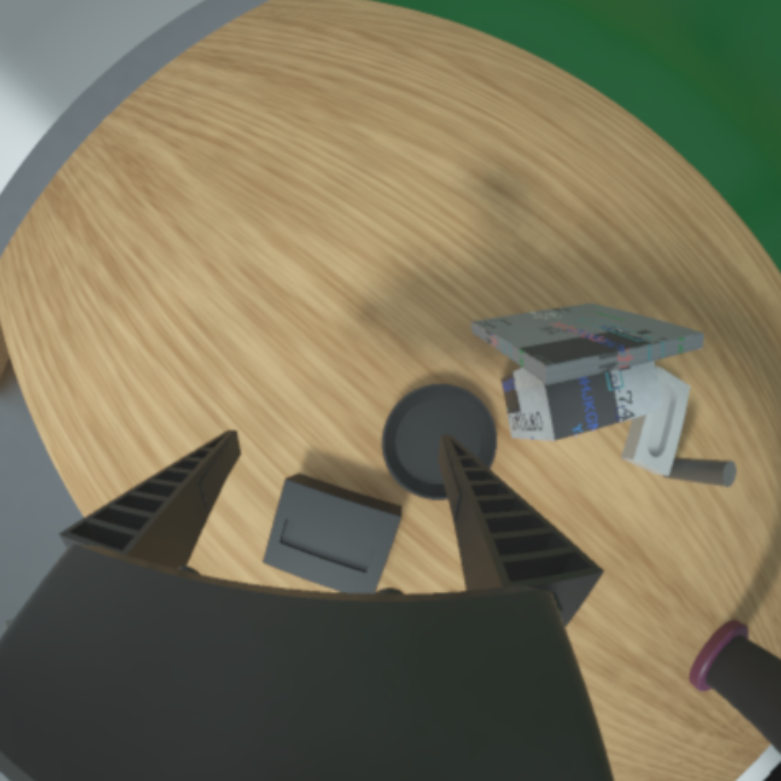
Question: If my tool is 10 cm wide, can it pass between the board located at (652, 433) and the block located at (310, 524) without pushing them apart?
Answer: Yep.

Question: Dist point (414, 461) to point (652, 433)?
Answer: 19 cm.

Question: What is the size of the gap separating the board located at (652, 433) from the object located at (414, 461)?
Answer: 11 cm.

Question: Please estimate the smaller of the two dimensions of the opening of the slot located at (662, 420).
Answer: 2 cm.

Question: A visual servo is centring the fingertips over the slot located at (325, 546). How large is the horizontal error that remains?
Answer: 7 cm.

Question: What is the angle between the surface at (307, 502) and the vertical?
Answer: 90°.

